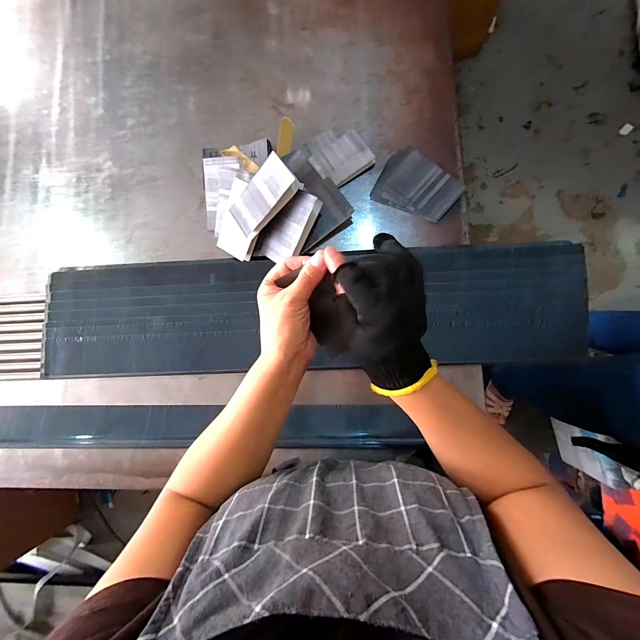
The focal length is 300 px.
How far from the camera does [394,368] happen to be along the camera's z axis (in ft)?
0.945

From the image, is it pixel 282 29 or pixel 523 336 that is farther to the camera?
pixel 282 29

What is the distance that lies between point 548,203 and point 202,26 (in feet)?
4.297

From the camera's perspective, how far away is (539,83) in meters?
1.241

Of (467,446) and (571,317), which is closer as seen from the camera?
(467,446)

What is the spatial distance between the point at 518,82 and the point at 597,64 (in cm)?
31.8

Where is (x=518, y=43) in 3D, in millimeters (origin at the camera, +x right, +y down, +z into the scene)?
(838, -1168, 1274)

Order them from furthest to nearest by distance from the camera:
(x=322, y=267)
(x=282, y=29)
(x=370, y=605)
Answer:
1. (x=282, y=29)
2. (x=322, y=267)
3. (x=370, y=605)

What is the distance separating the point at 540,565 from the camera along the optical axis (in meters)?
0.213

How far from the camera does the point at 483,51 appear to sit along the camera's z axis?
4.441 feet

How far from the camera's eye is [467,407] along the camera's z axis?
0.316m

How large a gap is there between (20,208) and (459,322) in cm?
82.1

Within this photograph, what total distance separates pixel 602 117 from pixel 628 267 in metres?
0.614

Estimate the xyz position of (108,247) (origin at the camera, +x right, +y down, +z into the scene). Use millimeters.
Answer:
(-398, -136, 555)

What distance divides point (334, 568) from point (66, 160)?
0.775 meters

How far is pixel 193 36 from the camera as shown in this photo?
21.99 inches

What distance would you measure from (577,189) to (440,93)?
111.9 cm

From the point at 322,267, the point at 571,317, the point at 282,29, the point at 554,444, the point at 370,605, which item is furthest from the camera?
the point at 554,444

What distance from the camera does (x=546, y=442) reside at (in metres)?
1.158

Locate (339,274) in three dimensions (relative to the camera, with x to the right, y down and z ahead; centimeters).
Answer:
(1.8, -4.2, 27.5)

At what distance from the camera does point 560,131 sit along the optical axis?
1.253 m

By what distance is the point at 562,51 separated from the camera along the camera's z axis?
3.941 feet

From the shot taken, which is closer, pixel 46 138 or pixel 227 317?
pixel 227 317
